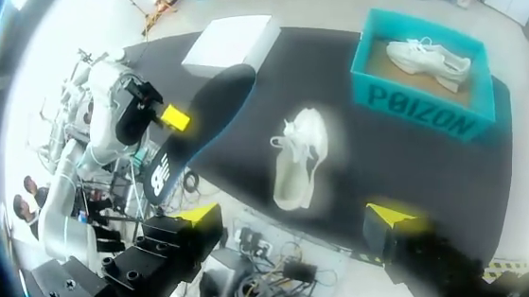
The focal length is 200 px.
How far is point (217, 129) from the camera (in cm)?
24.8
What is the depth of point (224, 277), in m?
0.919
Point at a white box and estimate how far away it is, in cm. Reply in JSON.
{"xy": [231, 42], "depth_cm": 70.6}
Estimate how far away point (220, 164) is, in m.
0.654
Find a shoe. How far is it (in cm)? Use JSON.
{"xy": [303, 142], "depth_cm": 49.8}
